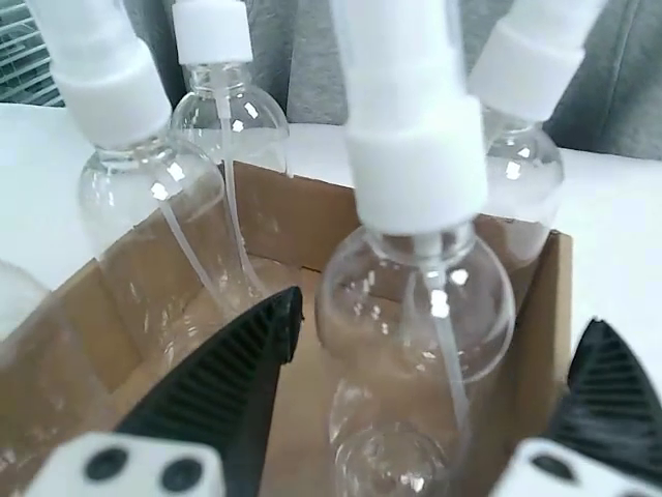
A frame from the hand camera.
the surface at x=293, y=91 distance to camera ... 32.6 centimeters.
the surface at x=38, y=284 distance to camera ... 23.1 centimeters.
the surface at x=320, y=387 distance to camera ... 17.7 centimeters.
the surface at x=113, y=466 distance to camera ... 7.1 centimeters.
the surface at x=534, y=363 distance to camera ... 14.7 centimeters.
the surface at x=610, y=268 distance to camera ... 22.6 centimeters.
